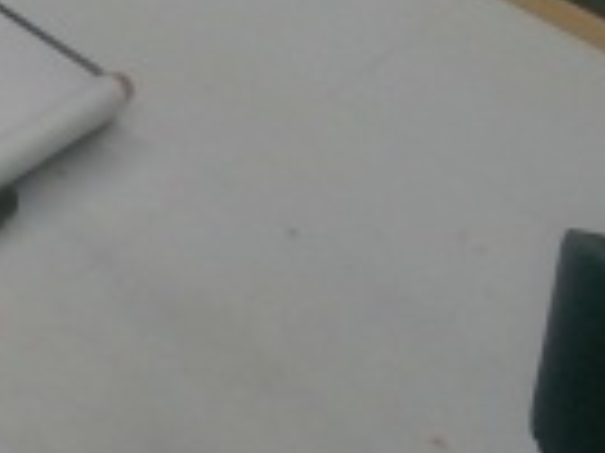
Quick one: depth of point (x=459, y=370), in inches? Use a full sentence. The camera sees point (x=459, y=370) at a depth of 9.5 in.
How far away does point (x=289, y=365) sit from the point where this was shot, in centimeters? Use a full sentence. The z-distance from the camera to point (x=289, y=365) is 22.0 cm.
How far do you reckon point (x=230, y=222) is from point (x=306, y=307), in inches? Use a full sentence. Point (x=230, y=222) and point (x=306, y=307) are 1.3 in apart.
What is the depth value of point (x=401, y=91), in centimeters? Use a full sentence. Point (x=401, y=91) has a depth from the camera of 34.4 cm.
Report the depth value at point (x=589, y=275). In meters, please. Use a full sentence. Along the camera's viewing axis, point (x=589, y=275) is 0.099 m out.
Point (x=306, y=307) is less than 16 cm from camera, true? no
